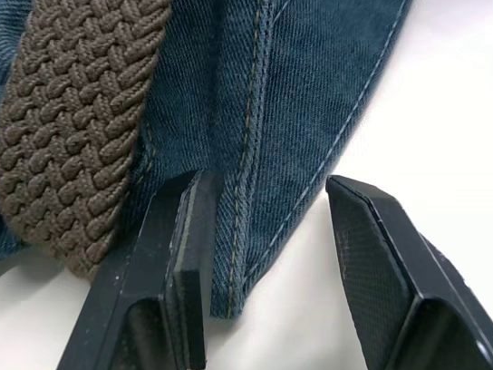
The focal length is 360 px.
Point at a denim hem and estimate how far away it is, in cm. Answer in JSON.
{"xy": [308, 70], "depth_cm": 11.0}
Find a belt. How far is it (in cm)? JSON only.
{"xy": [71, 89], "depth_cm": 7.0}
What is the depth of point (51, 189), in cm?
7.0
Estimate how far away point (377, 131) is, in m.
0.12
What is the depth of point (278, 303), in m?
0.10
